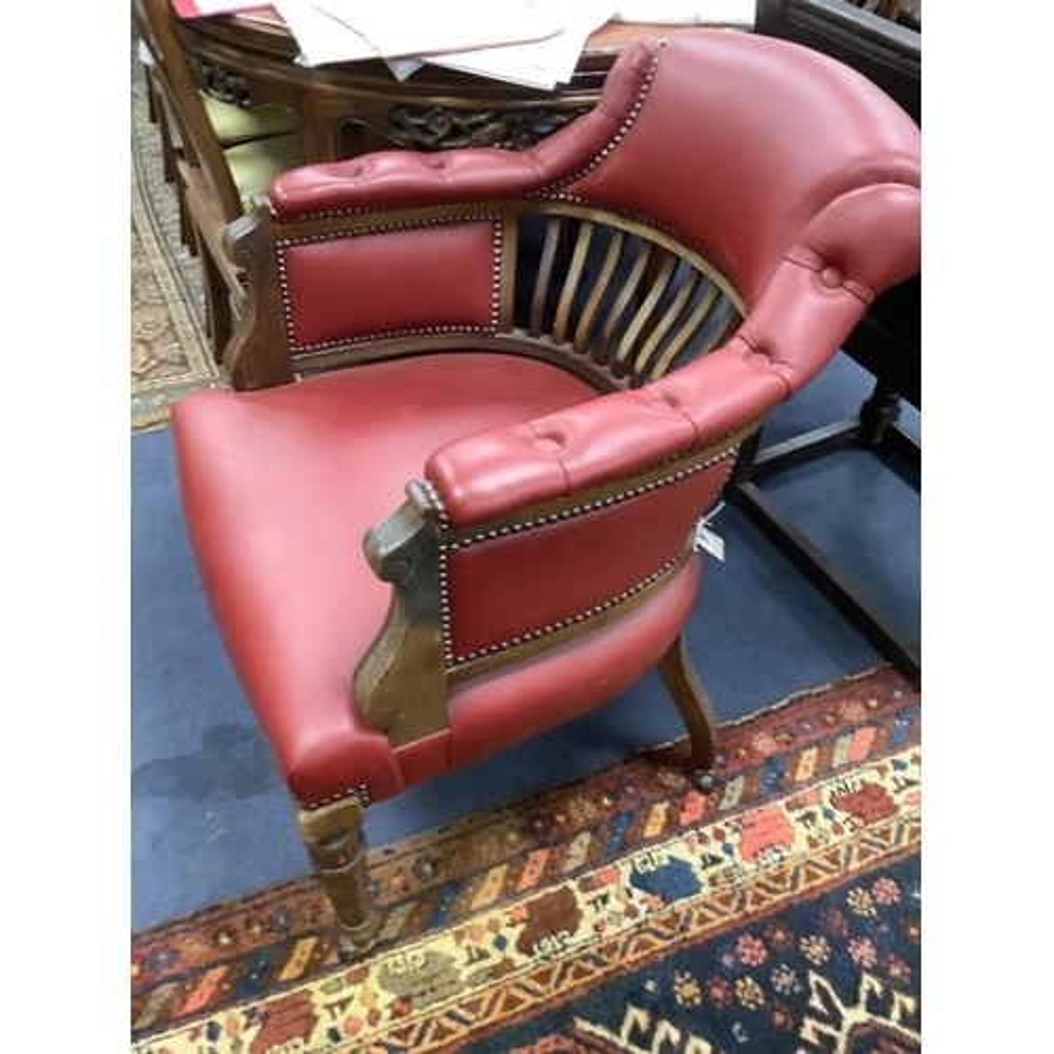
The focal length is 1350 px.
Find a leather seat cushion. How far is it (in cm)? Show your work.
Pixel: (317, 525)
Endpoints: (279, 766), (384, 365)
Apparent span = sqrt((384 - 279)**2 + (766 - 365)**2) = 415 px
Physical span ~ 39.1 cm
Depth = focal length * physical span / apparent span = 1350 * 39.1 / 415 = 127.2 cm
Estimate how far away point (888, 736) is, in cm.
158.7
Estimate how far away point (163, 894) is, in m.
1.423
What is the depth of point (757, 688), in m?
1.630
